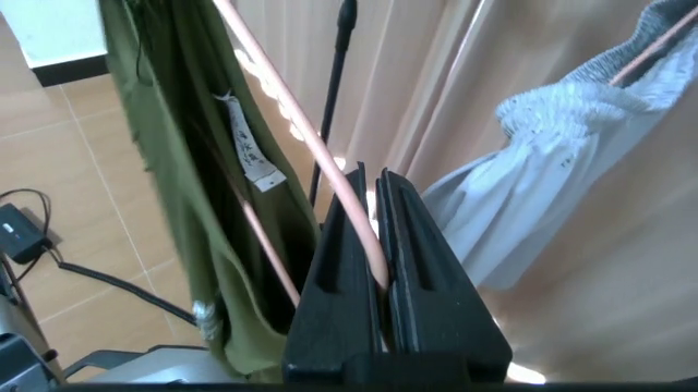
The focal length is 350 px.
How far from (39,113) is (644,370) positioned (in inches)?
85.00

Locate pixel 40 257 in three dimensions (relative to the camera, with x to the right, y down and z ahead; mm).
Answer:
(-965, 186, 1108)

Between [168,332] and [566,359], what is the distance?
3.552 ft

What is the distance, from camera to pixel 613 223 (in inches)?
25.01

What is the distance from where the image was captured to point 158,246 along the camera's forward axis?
3.889 feet

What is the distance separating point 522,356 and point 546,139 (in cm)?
96.7

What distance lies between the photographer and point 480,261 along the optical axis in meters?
0.363

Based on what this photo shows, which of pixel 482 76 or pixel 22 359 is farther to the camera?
pixel 482 76

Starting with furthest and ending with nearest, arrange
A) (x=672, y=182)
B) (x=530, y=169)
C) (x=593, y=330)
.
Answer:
(x=593, y=330) → (x=672, y=182) → (x=530, y=169)

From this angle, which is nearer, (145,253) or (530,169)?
(530,169)

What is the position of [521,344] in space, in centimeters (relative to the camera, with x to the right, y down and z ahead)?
(48.9, 41.1, 99.3)

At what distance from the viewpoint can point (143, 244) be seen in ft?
3.878

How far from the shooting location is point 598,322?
2.499ft

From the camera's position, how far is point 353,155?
1.123 metres

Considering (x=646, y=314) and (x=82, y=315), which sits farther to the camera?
(x=82, y=315)

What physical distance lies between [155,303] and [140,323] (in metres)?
0.067

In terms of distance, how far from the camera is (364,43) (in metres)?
0.841

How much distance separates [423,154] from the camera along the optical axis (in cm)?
89.0

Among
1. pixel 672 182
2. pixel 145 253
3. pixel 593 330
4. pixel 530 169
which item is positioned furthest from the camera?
pixel 145 253

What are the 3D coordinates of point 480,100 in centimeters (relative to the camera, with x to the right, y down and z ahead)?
(26.1, -19.2, 69.7)

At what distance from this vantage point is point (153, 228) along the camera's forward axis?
122.1 centimetres

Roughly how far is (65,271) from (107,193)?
0.311 metres

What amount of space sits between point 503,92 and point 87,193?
54.53 inches
